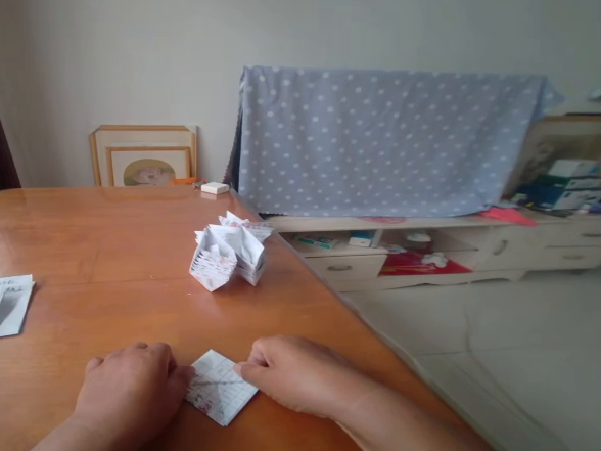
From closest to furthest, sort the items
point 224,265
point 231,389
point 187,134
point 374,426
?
1. point 374,426
2. point 231,389
3. point 224,265
4. point 187,134

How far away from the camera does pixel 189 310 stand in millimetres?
446

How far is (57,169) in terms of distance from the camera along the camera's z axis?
127.1 centimetres

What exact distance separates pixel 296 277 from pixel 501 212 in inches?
69.46

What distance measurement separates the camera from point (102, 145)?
1311 millimetres

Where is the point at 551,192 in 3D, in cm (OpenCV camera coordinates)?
(132.6, -23.2, 242.8)

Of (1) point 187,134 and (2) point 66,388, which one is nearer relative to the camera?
(2) point 66,388

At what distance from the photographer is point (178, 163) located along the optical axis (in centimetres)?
147.5

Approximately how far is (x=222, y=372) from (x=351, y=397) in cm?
14.5

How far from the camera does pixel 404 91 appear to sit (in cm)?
155.9

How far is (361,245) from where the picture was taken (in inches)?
73.60

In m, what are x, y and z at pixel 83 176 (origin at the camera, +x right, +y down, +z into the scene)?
(-0.999, -0.318, 1.330)

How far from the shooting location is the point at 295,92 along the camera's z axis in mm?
1350

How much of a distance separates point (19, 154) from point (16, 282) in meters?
1.224

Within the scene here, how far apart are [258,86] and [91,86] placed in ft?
2.397

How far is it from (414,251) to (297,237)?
3.032 ft

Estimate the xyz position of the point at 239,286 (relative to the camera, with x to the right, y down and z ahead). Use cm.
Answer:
(-9.9, 13.7, 54.2)

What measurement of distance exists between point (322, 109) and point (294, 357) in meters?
1.385

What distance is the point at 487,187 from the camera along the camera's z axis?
6.764 feet

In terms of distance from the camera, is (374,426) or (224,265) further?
(224,265)

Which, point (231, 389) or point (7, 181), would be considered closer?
point (231, 389)

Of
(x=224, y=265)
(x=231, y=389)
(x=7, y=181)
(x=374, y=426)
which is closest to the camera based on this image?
(x=374, y=426)

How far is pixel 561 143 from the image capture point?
2.544 m
